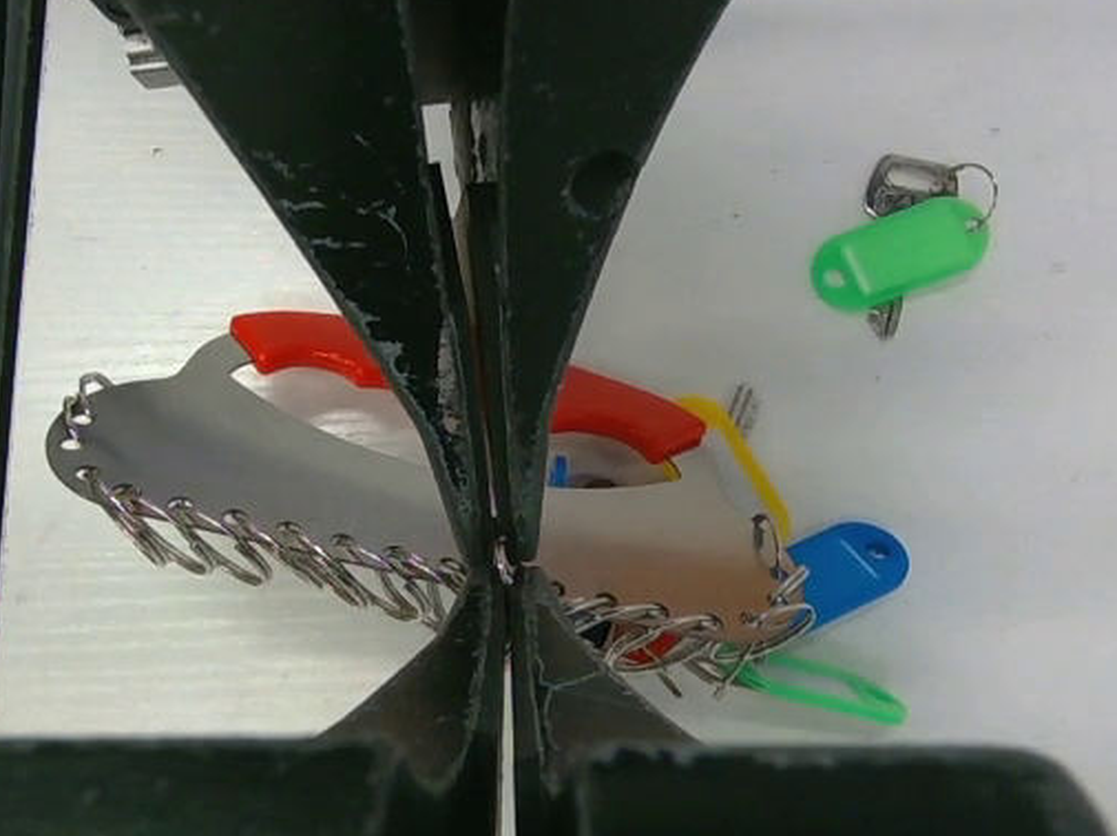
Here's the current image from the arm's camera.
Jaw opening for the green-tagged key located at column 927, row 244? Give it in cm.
2.1
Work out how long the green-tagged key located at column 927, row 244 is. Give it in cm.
4.9
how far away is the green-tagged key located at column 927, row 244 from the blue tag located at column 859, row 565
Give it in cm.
8.9
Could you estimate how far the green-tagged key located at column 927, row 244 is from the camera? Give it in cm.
22.8
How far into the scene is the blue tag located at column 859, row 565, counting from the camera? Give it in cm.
21.2
